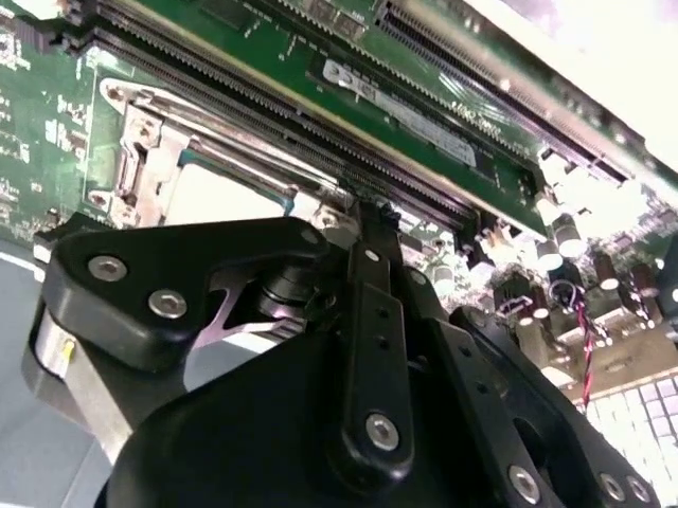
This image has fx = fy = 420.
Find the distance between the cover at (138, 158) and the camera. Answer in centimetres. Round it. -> Somewhere near 15 centimetres.
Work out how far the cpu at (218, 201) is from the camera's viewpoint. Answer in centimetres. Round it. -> Close to 15 centimetres.
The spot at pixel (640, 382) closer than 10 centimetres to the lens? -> no
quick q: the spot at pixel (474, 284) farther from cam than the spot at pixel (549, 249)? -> yes
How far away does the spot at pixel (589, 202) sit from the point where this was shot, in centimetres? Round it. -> Approximately 14 centimetres.
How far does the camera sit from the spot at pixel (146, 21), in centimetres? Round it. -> Looks like 11 centimetres.
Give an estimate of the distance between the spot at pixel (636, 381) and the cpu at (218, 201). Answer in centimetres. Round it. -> Looks like 17 centimetres.
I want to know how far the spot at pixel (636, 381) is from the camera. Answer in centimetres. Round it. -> About 16 centimetres.
